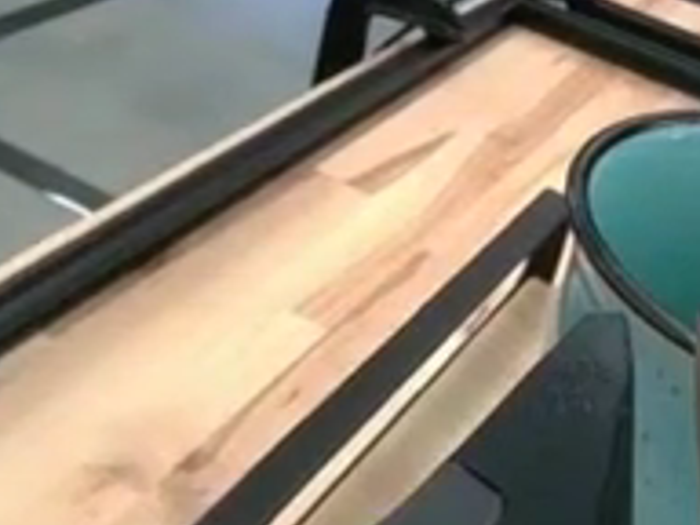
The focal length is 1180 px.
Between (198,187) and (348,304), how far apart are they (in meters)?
0.109

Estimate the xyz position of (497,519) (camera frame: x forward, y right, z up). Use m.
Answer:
(0.067, 0.008, -0.014)

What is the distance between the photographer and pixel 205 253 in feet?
2.012

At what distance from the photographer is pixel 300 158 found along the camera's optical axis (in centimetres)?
70.0

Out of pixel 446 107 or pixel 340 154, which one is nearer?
pixel 340 154

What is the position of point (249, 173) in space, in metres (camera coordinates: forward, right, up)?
(0.665, -0.052, 0.050)

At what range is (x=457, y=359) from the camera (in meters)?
0.332

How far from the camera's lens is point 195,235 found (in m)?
0.623

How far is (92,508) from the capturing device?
47.5 centimetres

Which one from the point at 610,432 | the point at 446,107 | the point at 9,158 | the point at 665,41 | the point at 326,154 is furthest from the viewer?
the point at 9,158

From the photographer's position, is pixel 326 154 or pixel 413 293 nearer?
pixel 413 293

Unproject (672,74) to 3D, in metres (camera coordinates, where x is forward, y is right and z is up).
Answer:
(0.876, 0.247, 0.144)

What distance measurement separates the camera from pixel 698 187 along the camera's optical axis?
0.276 m

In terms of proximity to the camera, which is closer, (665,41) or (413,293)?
(413,293)

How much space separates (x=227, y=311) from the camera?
57.8 centimetres

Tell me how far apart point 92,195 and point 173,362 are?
5.383 feet

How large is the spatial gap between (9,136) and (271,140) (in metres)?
1.667

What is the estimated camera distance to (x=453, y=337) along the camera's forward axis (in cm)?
31.1

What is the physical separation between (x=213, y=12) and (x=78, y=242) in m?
2.301

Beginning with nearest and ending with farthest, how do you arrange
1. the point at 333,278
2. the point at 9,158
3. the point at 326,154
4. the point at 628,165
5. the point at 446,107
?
the point at 628,165
the point at 333,278
the point at 326,154
the point at 446,107
the point at 9,158

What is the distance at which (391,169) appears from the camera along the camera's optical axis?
2.326ft

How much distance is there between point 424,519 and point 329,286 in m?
0.538

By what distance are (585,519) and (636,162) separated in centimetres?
20.7
